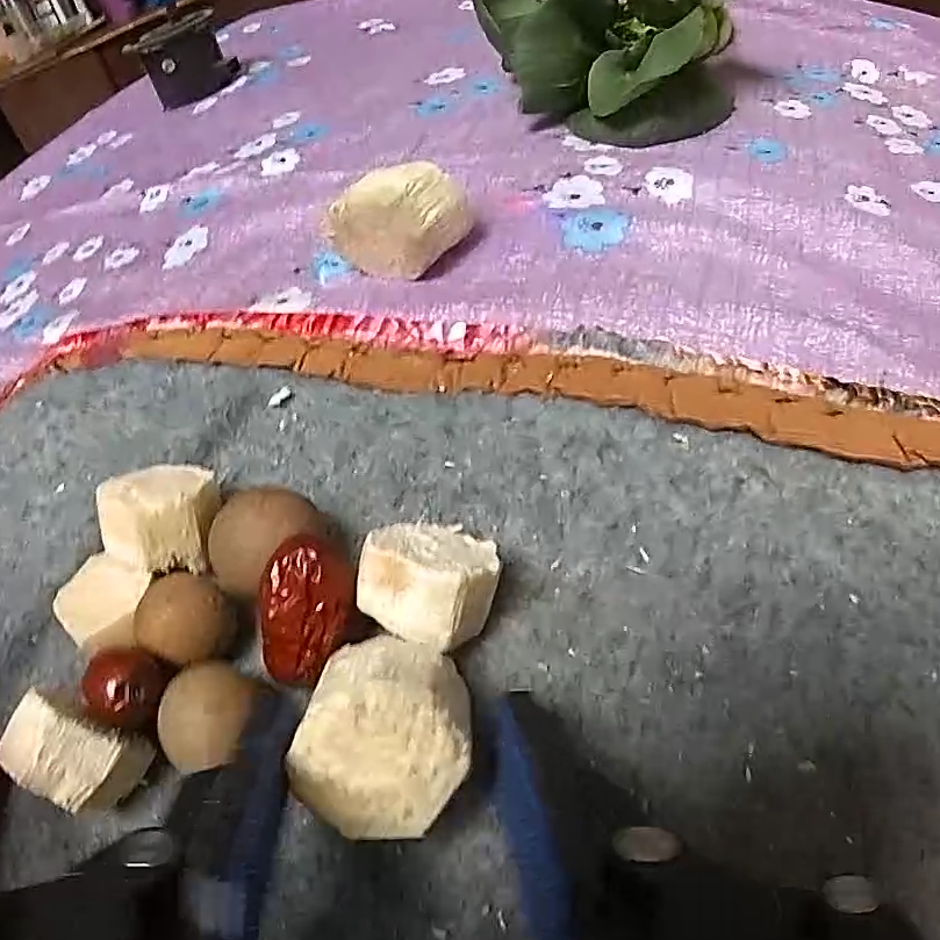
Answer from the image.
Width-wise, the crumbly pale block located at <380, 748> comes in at 2.6 cm.
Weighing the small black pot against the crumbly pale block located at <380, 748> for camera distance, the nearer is the crumbly pale block.
